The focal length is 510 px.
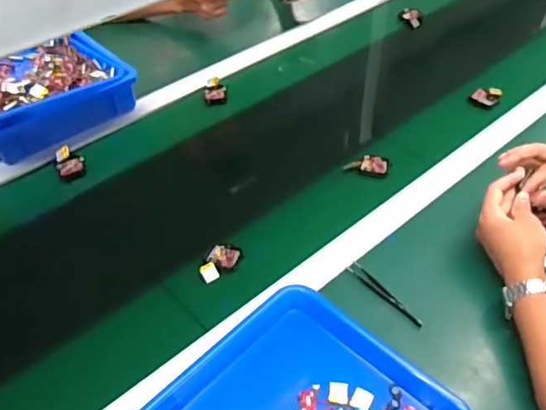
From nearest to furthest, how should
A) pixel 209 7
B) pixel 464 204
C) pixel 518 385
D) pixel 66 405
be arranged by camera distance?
pixel 518 385 → pixel 66 405 → pixel 464 204 → pixel 209 7

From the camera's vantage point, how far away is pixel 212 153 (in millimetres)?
1263

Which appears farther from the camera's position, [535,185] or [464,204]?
[464,204]

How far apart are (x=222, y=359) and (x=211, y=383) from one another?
2.6 centimetres

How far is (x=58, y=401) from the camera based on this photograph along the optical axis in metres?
0.580

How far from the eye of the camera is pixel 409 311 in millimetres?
570

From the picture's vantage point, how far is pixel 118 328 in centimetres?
60.5

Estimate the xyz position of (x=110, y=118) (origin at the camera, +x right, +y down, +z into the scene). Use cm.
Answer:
(-25.3, -13.4, 82.6)

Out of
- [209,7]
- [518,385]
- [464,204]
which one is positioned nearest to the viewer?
[518,385]

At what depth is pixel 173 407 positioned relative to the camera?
49.3 cm

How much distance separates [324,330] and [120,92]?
1.641 ft

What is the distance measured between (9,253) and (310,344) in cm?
48.3

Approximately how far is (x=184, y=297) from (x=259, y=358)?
13.3 centimetres

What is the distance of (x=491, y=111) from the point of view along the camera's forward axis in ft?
2.713

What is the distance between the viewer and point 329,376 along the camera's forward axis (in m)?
0.527

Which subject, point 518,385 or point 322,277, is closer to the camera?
point 518,385

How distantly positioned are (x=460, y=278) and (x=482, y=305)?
0.135 feet

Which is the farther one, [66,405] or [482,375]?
[66,405]

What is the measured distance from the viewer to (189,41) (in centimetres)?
102.1

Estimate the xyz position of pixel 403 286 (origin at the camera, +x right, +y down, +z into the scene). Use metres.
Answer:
(0.155, 0.097, 0.594)

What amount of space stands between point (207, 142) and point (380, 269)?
2.386 ft

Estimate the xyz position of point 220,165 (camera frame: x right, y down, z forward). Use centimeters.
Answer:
(-12.9, -9.5, 129.4)

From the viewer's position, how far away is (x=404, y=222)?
668 millimetres
